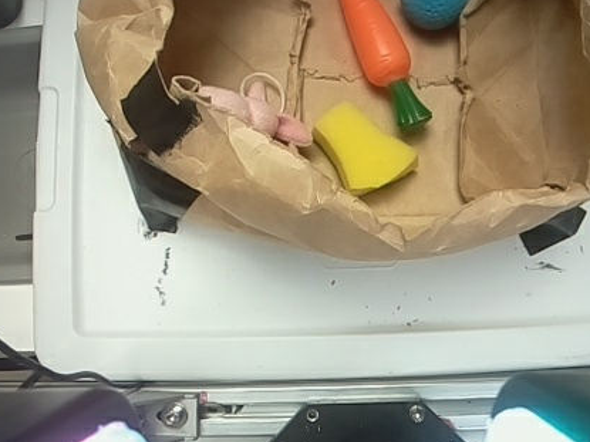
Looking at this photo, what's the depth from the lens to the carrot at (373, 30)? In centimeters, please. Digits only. 28.6
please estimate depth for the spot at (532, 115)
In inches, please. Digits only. 11.7
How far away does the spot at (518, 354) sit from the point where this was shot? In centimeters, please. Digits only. 27.9
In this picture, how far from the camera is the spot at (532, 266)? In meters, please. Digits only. 0.288
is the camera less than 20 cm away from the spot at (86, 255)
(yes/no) no
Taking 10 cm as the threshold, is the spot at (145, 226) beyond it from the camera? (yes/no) yes
